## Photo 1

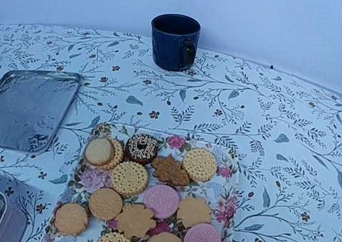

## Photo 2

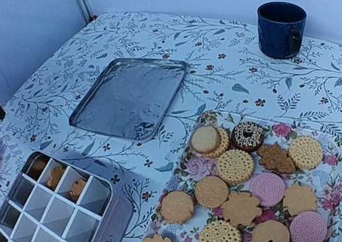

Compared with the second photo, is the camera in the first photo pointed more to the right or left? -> Right
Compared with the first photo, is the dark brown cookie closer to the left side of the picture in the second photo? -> No
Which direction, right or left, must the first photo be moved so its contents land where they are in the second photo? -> Right
